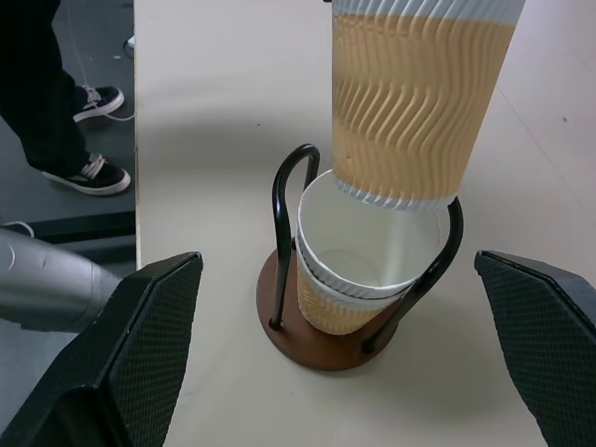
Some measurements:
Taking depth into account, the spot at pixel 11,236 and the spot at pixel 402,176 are 18 inches apart.
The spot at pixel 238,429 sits 9 inches from the camera.
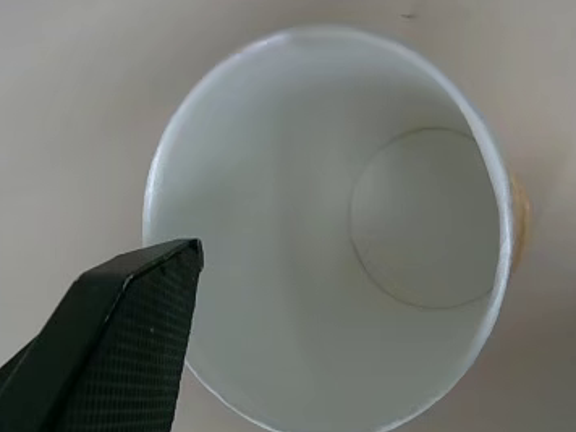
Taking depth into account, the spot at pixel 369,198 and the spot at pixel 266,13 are 3 inches apart.
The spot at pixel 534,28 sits 7 inches from the camera.
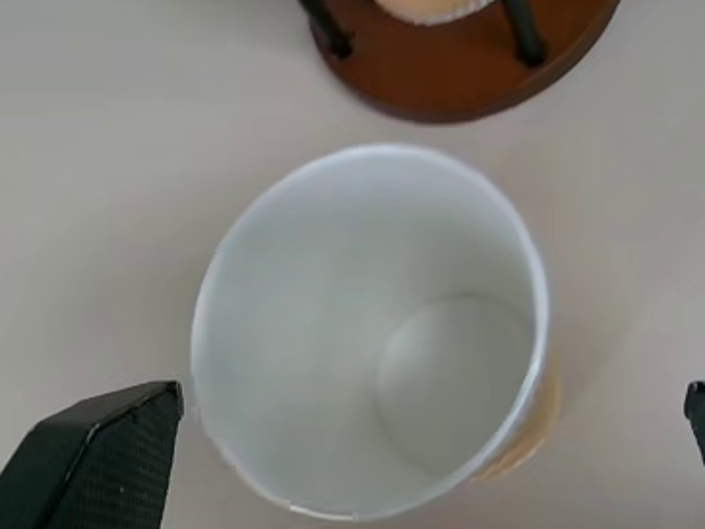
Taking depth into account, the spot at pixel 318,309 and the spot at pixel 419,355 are 2 inches apart.
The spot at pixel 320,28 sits 10 inches from the camera.
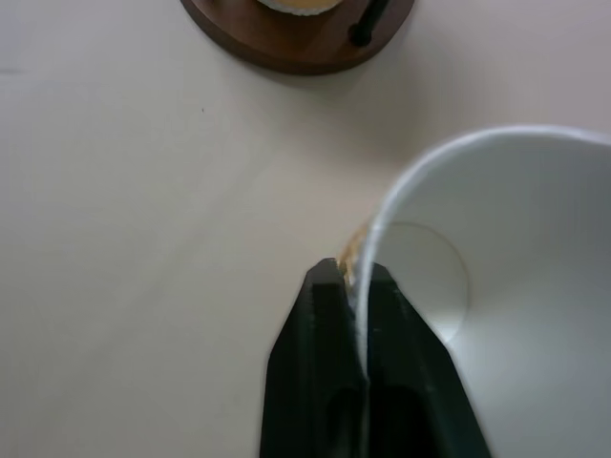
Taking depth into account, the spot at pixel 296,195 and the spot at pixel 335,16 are 3 inches apart.
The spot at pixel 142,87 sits 6 inches from the camera.
